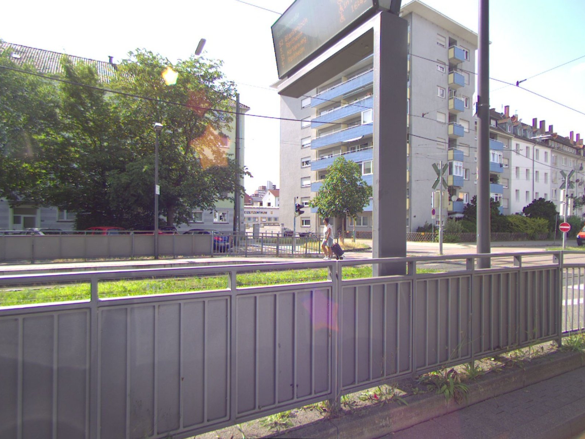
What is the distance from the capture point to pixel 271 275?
32.8 feet

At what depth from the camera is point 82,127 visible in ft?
65.9

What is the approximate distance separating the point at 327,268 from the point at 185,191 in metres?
12.4

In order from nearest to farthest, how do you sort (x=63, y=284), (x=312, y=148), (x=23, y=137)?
(x=63, y=284) < (x=23, y=137) < (x=312, y=148)

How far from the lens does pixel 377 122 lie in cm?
283

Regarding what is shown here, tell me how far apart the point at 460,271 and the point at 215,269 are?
9.13m

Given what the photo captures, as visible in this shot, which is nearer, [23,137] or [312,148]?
[23,137]

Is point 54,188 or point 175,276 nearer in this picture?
point 175,276

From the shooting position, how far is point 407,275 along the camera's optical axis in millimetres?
10219

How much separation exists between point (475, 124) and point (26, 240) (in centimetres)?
1236

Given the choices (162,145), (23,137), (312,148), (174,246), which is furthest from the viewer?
(312,148)

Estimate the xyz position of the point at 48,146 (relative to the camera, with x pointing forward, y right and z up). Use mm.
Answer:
(19692, -13639, 3924)

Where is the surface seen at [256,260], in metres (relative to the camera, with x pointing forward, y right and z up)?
(11.95, -1.23, -1.32)

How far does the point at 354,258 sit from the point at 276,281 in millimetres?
6564

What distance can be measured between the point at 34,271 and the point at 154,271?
9.47 feet

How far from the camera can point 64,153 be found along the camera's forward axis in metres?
19.5

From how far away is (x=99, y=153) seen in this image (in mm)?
20138

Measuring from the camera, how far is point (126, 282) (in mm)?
8503

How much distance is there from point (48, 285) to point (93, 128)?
676 inches

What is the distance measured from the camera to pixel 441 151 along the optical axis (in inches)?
1590

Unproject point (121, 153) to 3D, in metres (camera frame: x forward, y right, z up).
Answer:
(21.43, -10.38, 3.85)

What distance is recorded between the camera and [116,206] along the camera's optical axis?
2440 cm

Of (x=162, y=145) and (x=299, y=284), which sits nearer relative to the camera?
(x=299, y=284)
